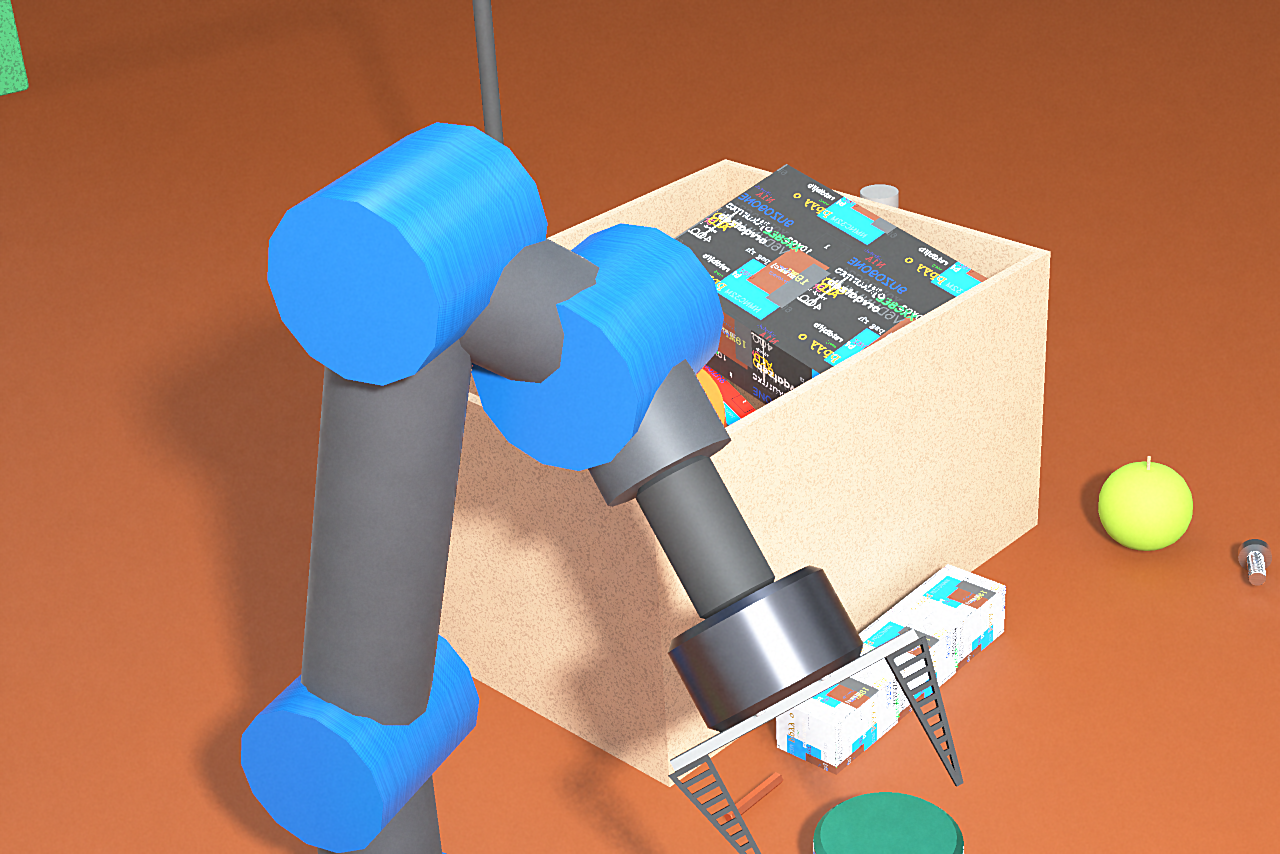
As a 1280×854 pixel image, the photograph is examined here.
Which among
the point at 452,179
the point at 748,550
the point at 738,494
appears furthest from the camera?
the point at 738,494

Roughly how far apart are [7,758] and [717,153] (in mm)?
1145

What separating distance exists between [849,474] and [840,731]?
165 mm

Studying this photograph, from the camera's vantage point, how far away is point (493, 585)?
1.293 meters

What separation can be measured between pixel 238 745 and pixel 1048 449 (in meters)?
0.675

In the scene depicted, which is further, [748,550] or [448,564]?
[448,564]

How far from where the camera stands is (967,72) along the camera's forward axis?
7.836ft

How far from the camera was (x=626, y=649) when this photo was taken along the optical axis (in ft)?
3.991

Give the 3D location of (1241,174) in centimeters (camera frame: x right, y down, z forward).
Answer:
(61.9, -26.0, 206.3)

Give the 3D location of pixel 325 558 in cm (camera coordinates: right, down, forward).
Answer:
(-15.0, 6.3, 95.5)

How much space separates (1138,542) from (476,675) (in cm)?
47.8

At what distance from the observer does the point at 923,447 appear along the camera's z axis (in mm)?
1338

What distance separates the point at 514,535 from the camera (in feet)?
4.115

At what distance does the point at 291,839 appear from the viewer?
1.216 metres

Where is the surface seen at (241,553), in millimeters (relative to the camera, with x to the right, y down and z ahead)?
(-300, 95, 1511)

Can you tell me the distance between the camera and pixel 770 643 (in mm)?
892

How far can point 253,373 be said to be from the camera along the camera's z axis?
5.839 feet

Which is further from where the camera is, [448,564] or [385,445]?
[448,564]

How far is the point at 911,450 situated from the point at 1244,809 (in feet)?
1.014

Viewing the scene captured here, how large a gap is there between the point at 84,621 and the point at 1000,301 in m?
0.686

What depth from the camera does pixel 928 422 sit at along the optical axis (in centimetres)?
133.3

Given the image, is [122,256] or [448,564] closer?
[448,564]

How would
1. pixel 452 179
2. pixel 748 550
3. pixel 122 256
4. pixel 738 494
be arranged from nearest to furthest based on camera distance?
1. pixel 452 179
2. pixel 748 550
3. pixel 738 494
4. pixel 122 256
